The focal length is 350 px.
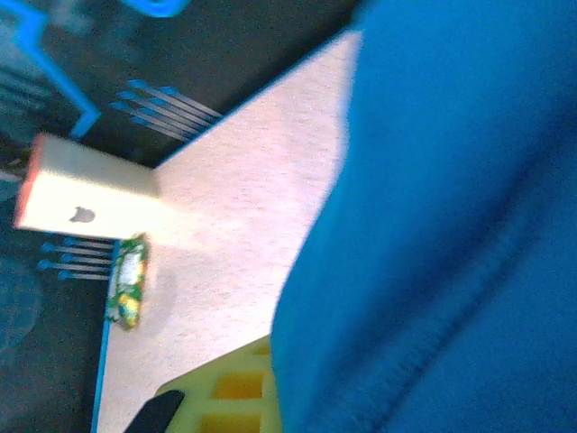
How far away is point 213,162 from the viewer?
0.548m

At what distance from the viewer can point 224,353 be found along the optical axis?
0.437 m

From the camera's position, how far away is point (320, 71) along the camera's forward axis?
15.89 inches

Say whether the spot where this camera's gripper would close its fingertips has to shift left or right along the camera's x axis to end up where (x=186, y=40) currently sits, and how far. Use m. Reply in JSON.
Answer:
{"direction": "left", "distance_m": 0.127}

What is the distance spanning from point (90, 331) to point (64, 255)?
176 millimetres

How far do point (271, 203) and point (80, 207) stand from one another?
1.226 feet

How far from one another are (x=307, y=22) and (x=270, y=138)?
139 mm

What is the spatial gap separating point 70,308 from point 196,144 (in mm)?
473

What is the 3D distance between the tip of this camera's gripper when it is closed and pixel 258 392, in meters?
0.022

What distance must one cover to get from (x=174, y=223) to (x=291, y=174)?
0.289m

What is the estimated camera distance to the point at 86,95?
1.732 ft

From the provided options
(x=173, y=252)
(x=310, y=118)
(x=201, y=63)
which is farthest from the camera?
(x=173, y=252)

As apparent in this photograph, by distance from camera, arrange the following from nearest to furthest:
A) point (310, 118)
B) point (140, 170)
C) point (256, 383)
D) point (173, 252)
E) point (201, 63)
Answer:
point (256, 383) → point (310, 118) → point (201, 63) → point (173, 252) → point (140, 170)

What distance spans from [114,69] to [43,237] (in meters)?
0.461

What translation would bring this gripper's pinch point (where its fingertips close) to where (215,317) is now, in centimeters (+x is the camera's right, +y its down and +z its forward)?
(-10.0, 9.4, 37.1)

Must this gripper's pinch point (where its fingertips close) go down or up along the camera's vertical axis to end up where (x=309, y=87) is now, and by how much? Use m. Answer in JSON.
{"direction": "up", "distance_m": 0.190}

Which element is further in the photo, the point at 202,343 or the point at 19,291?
the point at 19,291

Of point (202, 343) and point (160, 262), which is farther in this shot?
point (160, 262)

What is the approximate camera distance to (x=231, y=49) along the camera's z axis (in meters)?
0.439

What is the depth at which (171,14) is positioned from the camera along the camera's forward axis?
39.0 centimetres

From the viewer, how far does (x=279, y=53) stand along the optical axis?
1.466 ft

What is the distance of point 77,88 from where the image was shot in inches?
20.24

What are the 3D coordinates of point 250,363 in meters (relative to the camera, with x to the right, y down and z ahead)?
(-0.008, 0.030, 0.073)

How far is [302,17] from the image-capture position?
15.46 inches

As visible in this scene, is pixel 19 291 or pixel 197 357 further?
pixel 19 291

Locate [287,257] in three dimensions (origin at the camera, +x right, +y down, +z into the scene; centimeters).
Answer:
(-0.3, 4.1, 38.6)

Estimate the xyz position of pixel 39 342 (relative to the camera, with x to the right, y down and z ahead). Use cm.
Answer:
(-50.6, 24.6, 70.4)
